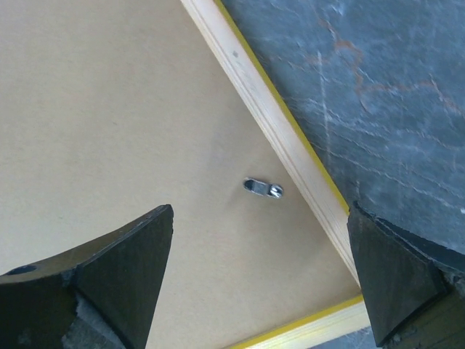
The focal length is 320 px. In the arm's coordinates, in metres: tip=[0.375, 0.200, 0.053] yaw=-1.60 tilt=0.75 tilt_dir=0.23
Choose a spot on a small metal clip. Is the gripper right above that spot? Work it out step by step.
Small metal clip: at (265, 189)
Going straight down, the gripper lands at: (277, 191)
Gap right in the image ≈ -0.008 m
Gap up in the image ≈ 0.001 m
Image right, in the arm's axes = (cos(yaw), sin(yaw)) = (cos(-1.60), sin(-1.60)) = (-0.029, -1.000)
Image up, in the arm's axes = (-sin(yaw), cos(yaw)) = (1.000, -0.029)
Move = gap right · image right + gap up · image up = -0.008 · (-0.029, -1.000) + 0.001 · (1.000, -0.029) = (0.001, 0.008) m
New position = tip + move = (0.375, 0.200) + (0.001, 0.008) = (0.376, 0.208) m
Length of the move = √(0.001² + 0.008²) = 0.008 m
Lined up (within 0.02 m)? 0.008 < 0.02, so yes
